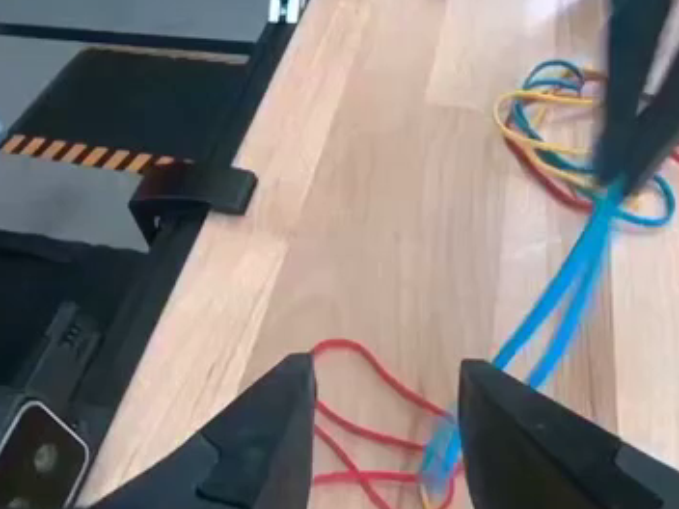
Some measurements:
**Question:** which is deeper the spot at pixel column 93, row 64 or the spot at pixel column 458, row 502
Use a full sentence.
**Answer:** Checking the spot at pixel column 93, row 64 against the spot at pixel column 458, row 502, the farther from the camera turns out to be the spot at pixel column 93, row 64.

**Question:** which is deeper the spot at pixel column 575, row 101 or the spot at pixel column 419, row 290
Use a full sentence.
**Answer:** Checking the spot at pixel column 575, row 101 against the spot at pixel column 419, row 290, the farther from the camera turns out to be the spot at pixel column 575, row 101.

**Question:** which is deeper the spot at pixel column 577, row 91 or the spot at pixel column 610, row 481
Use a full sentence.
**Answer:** Checking the spot at pixel column 577, row 91 against the spot at pixel column 610, row 481, the farther from the camera turns out to be the spot at pixel column 577, row 91.

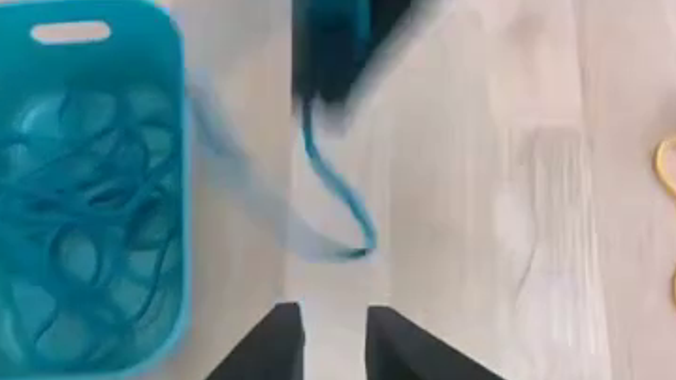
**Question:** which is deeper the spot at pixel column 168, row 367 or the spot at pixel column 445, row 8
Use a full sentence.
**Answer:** Checking the spot at pixel column 168, row 367 against the spot at pixel column 445, row 8, the farther from the camera turns out to be the spot at pixel column 445, row 8.

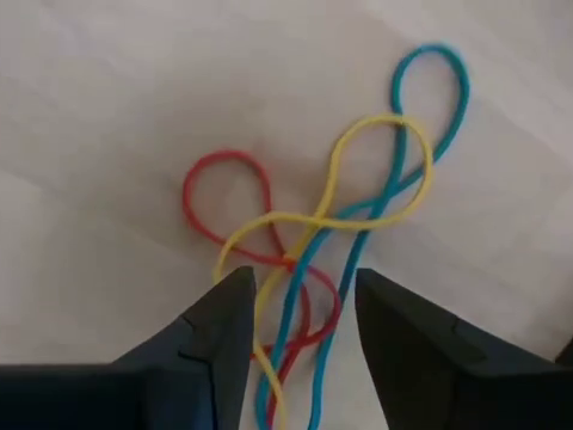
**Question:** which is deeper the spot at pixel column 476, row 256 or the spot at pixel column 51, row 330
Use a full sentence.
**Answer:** Checking the spot at pixel column 476, row 256 against the spot at pixel column 51, row 330, the farther from the camera turns out to be the spot at pixel column 476, row 256.

